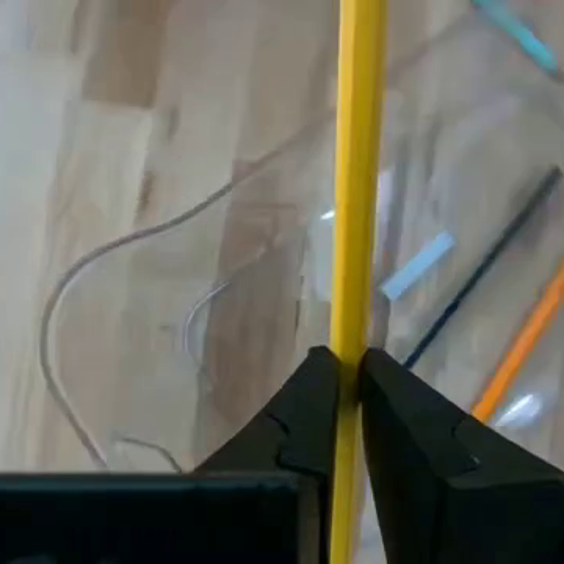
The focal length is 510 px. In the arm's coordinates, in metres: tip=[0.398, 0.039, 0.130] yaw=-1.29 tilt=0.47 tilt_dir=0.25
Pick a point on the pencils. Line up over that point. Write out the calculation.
Pencils: pixel (542, 320)
Spot straight below the gripper: (328, 360)
Gap right in the image ≈ 0.109 m
Gap up in the image ≈ 0.020 m
Image right, in the arm's axes = (cos(yaw), sin(yaw)) = (cos(-1.29), sin(-1.29)) = (0.277, -0.961)
Image up, in the arm's axes = (-sin(yaw), cos(yaw)) = (0.961, 0.277)
Move = gap right × image right + gap up × image up = 0.109 × (0.277, -0.961) + 0.020 × (0.961, 0.277) = (0.049, -0.099) m
Goal = tip + move = (0.398, 0.039) + (0.049, -0.099) = (0.447, -0.060) m
Distance to move = √(0.049² + (-0.099)²) = 0.110 m
Lined up before moving (within 0.02 m)? 0.110 ≥ 0.02, so no
